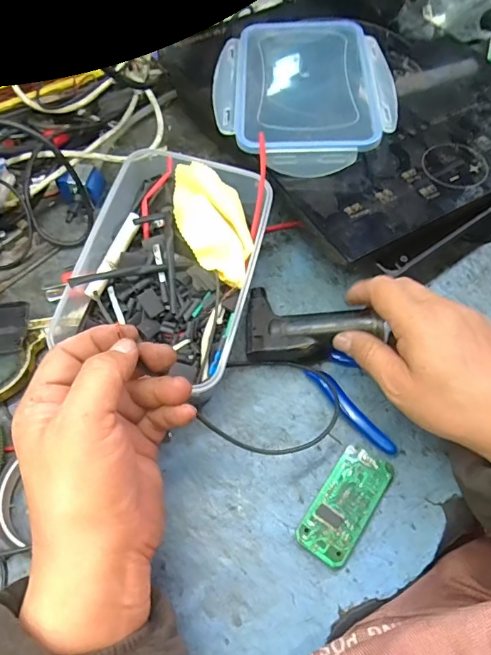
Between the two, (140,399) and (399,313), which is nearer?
(140,399)

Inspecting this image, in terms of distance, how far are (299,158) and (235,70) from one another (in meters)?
0.136

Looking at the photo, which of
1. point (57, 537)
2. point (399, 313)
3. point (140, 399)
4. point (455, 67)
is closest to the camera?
point (57, 537)

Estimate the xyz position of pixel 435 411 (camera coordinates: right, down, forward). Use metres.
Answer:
(0.124, 0.055, 0.310)

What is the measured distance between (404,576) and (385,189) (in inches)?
12.03

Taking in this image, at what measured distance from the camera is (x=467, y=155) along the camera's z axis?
440 mm

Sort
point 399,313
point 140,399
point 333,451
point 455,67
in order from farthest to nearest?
point 455,67 > point 333,451 > point 399,313 > point 140,399

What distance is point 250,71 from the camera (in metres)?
0.475

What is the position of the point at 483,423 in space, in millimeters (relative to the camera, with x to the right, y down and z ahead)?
(148, 59, 295)

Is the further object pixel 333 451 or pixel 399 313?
pixel 333 451

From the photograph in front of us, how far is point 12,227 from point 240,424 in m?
0.310

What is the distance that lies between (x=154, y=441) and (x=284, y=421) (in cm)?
12.1

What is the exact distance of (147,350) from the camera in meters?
0.294

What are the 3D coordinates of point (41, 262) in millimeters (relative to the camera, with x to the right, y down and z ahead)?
(-204, -65, 476)

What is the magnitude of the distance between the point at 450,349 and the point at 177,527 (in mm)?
228

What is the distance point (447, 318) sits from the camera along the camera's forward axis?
1.048 feet

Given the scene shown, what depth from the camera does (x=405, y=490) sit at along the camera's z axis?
356mm

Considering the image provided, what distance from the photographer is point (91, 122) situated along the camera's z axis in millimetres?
571

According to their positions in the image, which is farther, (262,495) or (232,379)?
(232,379)

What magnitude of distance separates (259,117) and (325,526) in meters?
0.347

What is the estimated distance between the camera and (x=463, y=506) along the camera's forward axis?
0.352m

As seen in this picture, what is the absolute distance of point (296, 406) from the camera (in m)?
0.393

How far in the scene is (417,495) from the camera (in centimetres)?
35.4
